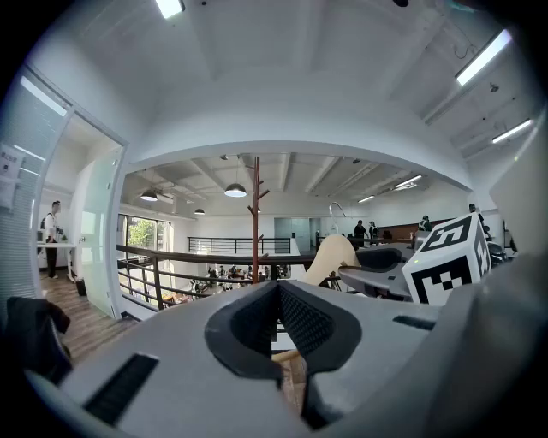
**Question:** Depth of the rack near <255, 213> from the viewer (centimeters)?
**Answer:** 86.1

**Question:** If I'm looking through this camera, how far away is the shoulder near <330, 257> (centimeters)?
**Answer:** 18.3

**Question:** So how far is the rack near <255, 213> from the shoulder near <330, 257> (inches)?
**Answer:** 28.2

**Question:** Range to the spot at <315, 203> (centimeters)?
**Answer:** 713.9

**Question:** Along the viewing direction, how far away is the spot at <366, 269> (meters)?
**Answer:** 0.168

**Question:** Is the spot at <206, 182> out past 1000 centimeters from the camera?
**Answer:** nope

